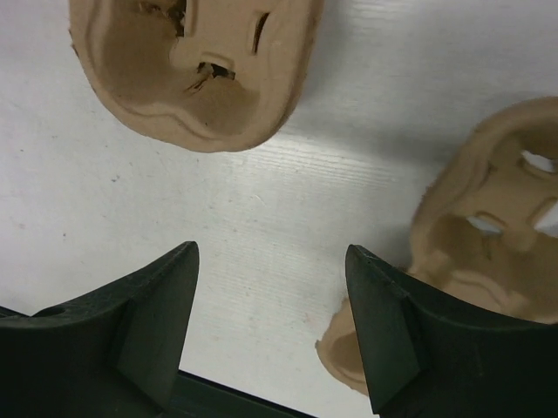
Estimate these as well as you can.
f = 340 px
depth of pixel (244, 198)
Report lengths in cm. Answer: about 25.0 cm
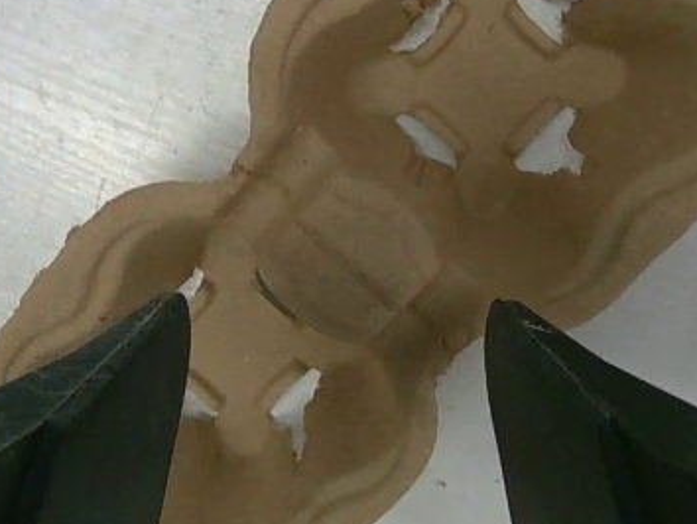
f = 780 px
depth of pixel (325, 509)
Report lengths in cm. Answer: about 20.3 cm
